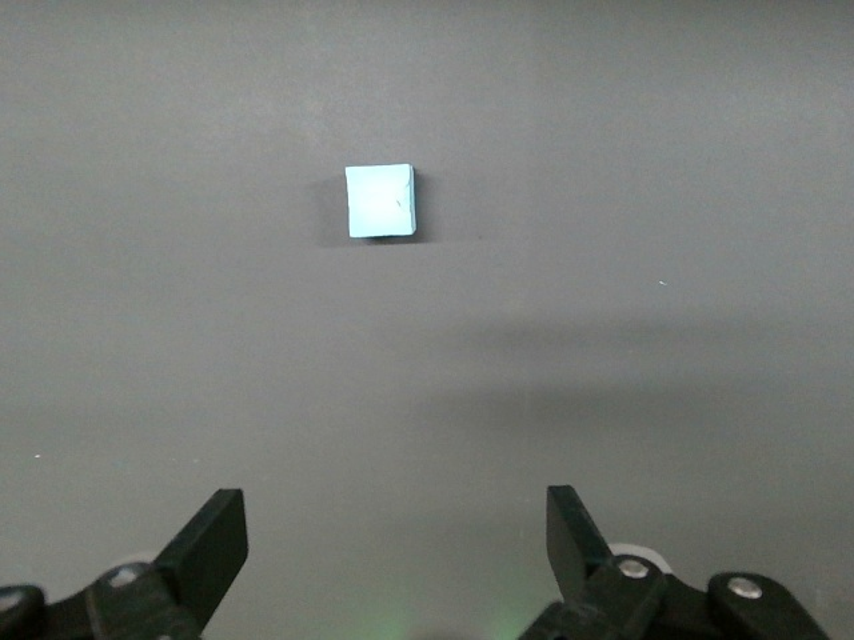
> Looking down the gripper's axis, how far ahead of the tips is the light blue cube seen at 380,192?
Roughly 12.2 inches
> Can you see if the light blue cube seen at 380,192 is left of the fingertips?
Yes
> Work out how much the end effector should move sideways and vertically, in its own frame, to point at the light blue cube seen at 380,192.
1.4 inches left, 6.1 inches up
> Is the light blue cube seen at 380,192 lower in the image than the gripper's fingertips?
No
